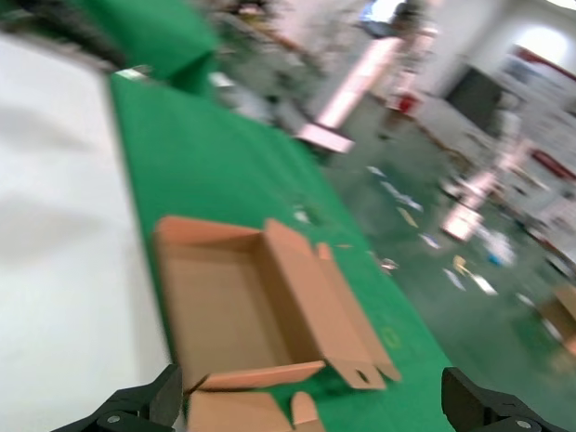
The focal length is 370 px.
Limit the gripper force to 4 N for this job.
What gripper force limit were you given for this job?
4 N

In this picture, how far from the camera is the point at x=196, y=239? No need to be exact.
0.6 m or so.

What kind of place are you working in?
It looks like an indoor lab or workshop with equipment in the background.

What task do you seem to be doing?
You may be handling or closing the open cardboard box, though the photo alone doesn't make the task certain.

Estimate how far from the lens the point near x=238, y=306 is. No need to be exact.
Its depth is about 0.5 m.

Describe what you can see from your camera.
An open cardboard box with its flaps out sits on a green surface, next to a white surface on the left. Two dark gripper fingers show at the bottom edge. The blurry background has a green floor with scattered items and what looks like lab equipment.

